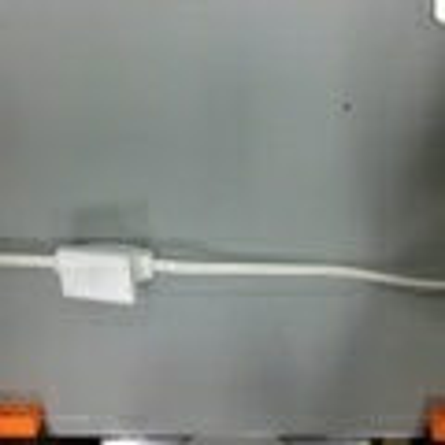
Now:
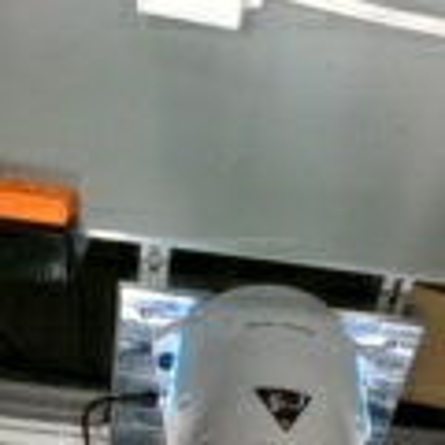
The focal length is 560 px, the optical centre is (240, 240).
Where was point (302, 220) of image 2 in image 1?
[219, 401]
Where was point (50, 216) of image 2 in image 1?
[24, 431]
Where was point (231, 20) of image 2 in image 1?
[127, 296]
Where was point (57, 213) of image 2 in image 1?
[29, 427]
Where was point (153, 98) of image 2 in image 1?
[90, 334]
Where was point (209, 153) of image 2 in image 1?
[138, 365]
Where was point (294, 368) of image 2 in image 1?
out of view
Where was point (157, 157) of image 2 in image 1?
[100, 373]
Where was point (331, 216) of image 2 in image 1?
[241, 396]
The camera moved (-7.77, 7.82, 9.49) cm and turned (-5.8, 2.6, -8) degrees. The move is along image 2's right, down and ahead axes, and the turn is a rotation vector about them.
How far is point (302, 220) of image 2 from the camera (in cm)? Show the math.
Same point in image 1: (219, 401)
Lens distortion: small
Without the rotation = (219, 401) rotated by (5.8, -2.6, 8) degrees = (176, 336)
Parallax in x = 176 - 302 = -126 px
Pixels from centre = 176 - 240 = -64 px
Depth = (focal length * move right - pixels from centre * move ahead) / parallax = (560 * (-7.77) - (-64) * 9.49) / (-126) = (-4351.2 - (-607.36)) / (-126) = -3743.84 / (-126) = 29.7 cm
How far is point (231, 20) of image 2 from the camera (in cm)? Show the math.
Same point in image 1: (127, 296)
Lens distortion: small
Without the rotation = (127, 296) rotated by (5.8, -2.6, 8) degrees = (98, 221)
Parallax in y = 221 - 20 = 201 px
Pixels from centre = 221 - 240 = -19 px
Depth = (focal length * move down - pixels from centre * move ahead) / parallax = (560 * 7.82 - (-19) * 9.49) / 201 = (4379.2 - (-180.31)) / 201 = 4559.51 / 201 = 22.7 cm
